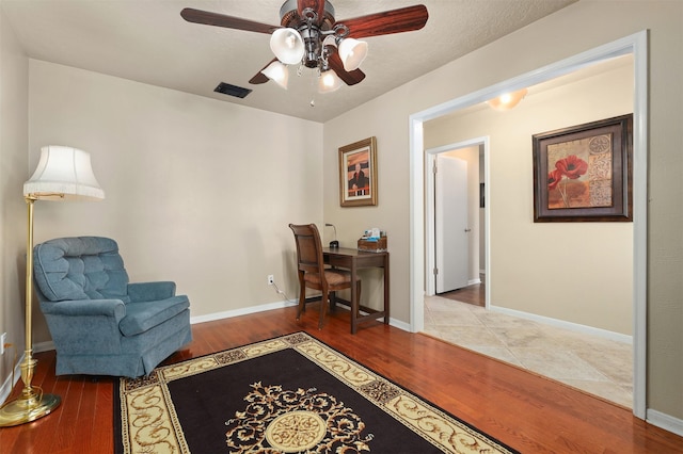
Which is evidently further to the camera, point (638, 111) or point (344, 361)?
point (344, 361)

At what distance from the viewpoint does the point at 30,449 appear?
4.91 feet

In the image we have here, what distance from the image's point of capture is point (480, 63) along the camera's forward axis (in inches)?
97.3

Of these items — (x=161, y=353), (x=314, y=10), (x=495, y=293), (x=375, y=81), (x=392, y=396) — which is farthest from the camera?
(x=495, y=293)

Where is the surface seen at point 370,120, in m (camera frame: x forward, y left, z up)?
(3.55, -0.33, 1.21)

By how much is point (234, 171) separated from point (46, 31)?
1820 mm

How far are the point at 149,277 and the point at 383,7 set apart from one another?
3134mm

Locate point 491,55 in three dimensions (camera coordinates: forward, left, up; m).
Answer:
(2.40, -1.16, 1.32)

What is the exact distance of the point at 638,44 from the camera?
1.68 m

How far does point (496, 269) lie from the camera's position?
148 inches

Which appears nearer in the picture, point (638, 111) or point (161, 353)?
point (638, 111)

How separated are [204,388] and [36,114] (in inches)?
107

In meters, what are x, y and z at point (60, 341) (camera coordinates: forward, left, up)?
(2.08, 1.88, -0.77)

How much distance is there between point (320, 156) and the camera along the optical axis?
4414mm

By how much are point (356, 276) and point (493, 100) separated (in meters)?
2.21

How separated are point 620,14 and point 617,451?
2299 mm

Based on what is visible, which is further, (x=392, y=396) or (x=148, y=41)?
(x=148, y=41)

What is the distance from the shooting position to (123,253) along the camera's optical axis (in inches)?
119

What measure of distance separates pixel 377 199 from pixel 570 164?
197cm

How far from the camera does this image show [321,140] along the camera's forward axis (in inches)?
174

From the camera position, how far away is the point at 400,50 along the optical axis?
249 centimetres

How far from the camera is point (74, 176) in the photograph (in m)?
1.91

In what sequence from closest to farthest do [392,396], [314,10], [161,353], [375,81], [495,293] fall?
[314,10] < [392,396] < [161,353] < [375,81] < [495,293]
